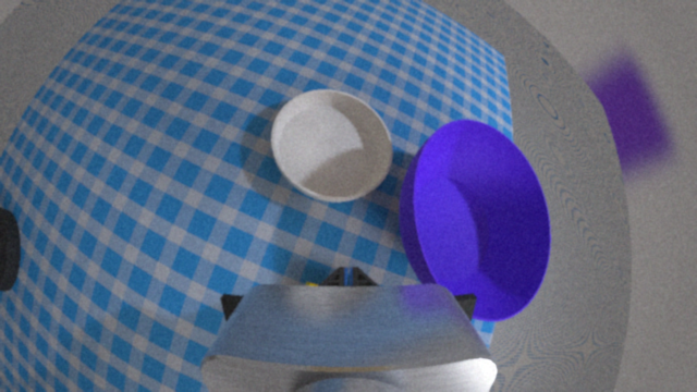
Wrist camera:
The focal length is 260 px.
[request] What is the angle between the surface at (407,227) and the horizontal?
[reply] Around 82°.
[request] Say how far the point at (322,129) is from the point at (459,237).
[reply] Around 6.6 in.
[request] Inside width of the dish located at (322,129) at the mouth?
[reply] Around 3.9 in.
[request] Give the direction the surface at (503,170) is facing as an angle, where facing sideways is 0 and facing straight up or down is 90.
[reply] Around 22°.
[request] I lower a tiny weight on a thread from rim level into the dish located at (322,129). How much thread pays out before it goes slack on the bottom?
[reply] Around 0.7 in.
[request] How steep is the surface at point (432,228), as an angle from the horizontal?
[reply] Around 0°.
